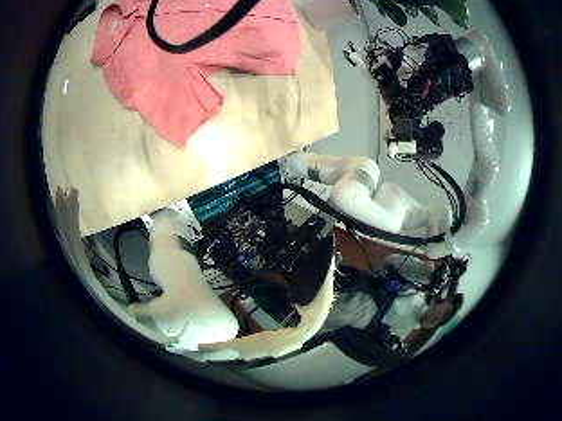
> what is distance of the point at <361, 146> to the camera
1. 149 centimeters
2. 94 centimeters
2
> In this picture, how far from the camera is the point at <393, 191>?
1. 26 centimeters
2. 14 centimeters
1
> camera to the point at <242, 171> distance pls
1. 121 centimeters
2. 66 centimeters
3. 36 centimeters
3
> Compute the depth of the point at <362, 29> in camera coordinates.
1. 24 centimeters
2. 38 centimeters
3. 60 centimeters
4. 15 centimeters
1
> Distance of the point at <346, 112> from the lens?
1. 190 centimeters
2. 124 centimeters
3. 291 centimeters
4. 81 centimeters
4
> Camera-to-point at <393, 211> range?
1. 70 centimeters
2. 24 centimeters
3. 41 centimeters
2
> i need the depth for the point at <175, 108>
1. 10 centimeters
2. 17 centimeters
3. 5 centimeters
2
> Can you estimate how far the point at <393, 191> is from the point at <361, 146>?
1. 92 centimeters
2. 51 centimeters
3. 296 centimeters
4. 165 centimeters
1
